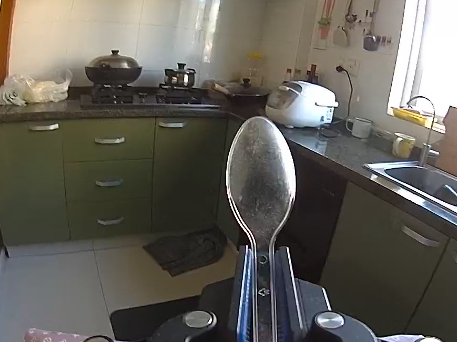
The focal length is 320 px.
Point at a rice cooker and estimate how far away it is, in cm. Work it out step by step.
Location: (297, 103)
Edge pixels: (266, 104), (337, 104)
Size in the image = 337 - 266 = 71 px
True size ≈ 34.9 cm
Distance = focal length · true size / size in the image = 320 · 34.9 / 71 = 157.3 cm
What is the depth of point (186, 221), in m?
1.878
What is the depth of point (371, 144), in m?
1.468
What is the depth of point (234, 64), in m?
2.199
